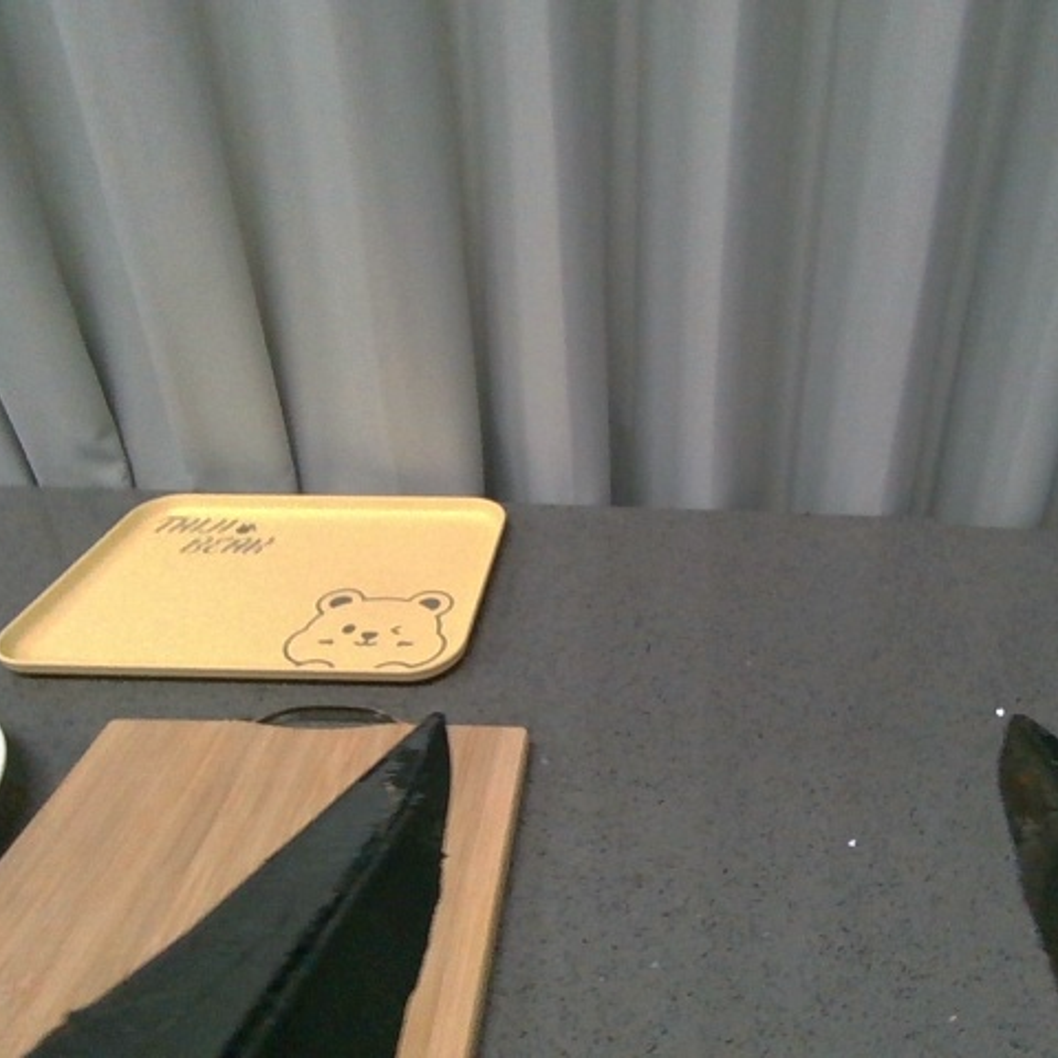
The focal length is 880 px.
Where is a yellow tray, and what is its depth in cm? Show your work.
Position in the image: (206, 585)
Opposite edges: (57, 583), (484, 590)
Apparent size = √((484 - 57)² + (590 - 583)²) = 427 px
Real size ≈ 31.5 cm
Distance = focal length · real size / apparent size = 880 · 31.5 / 427 = 64.9 cm
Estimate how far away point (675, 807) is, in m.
0.457
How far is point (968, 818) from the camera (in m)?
0.451
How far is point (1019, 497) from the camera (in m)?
0.724
